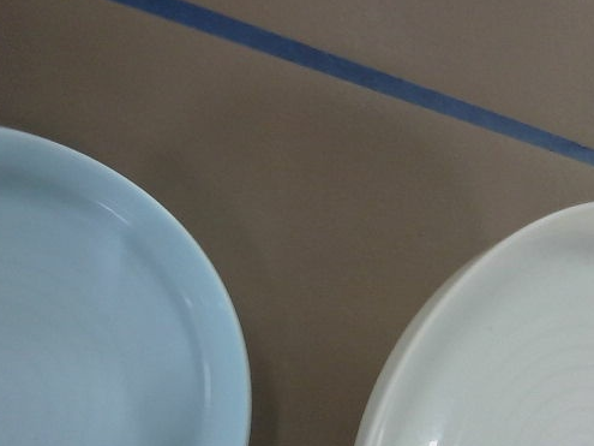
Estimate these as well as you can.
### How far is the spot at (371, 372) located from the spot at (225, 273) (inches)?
approx 3.2 in

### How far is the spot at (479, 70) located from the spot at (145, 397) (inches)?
approx 8.6 in

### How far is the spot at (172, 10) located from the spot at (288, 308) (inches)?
approx 5.1 in

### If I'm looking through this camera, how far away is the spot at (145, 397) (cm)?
I'd say 20.2 cm.

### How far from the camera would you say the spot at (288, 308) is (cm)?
Roughly 23.8 cm from the viewpoint.

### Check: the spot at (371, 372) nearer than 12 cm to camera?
No.

